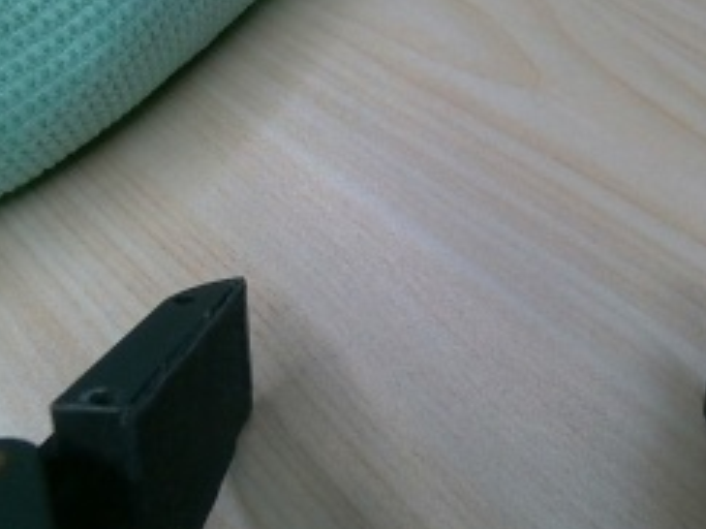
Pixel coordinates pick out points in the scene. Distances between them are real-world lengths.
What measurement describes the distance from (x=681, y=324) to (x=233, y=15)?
11.6 cm

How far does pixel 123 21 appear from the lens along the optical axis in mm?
126

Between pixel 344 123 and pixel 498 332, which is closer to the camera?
pixel 498 332

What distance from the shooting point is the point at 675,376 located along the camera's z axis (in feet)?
0.34

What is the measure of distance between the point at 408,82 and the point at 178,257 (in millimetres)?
62

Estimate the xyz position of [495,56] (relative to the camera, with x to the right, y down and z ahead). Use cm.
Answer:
(3.3, -4.8, 14.3)

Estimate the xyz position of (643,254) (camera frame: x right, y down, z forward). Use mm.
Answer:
(55, -2, 115)

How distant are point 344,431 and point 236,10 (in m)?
0.10

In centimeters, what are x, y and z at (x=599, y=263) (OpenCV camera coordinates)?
(4.6, 0.0, 11.5)

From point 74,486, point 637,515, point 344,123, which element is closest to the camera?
point 74,486

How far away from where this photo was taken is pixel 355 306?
0.12 metres

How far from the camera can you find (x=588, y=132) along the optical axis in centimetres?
13.0

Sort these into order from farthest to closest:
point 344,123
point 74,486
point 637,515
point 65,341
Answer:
point 344,123, point 65,341, point 637,515, point 74,486

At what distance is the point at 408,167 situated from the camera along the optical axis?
0.424 feet

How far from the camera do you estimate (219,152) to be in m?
0.14

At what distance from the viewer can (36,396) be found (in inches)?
4.39

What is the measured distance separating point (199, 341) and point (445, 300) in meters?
0.05

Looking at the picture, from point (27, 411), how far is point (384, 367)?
2.35 inches

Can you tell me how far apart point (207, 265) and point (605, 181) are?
0.08m

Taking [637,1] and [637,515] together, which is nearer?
[637,515]

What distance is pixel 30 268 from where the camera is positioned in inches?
4.91

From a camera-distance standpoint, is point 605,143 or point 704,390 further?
point 605,143

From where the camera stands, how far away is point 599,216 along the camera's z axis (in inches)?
4.71
